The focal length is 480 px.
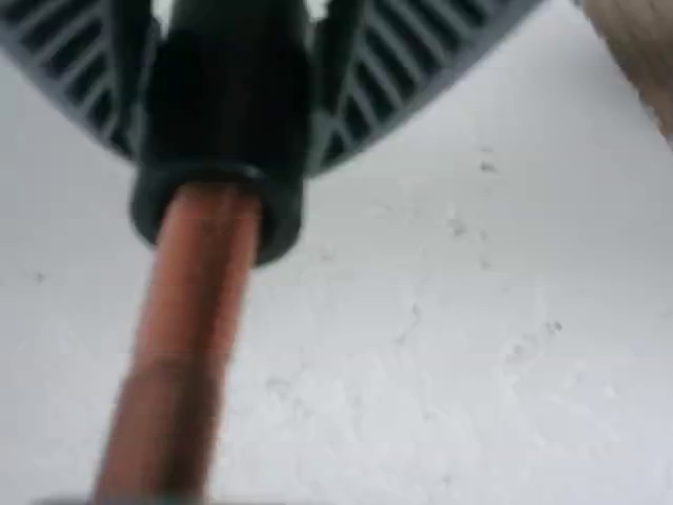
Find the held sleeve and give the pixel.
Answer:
(221, 158)

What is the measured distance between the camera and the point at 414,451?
20.2 centimetres

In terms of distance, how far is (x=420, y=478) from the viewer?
0.644ft

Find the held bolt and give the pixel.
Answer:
(196,359)

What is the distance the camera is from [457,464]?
0.20 m

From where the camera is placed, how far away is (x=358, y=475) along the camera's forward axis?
0.20 m

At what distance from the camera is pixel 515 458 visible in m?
0.20
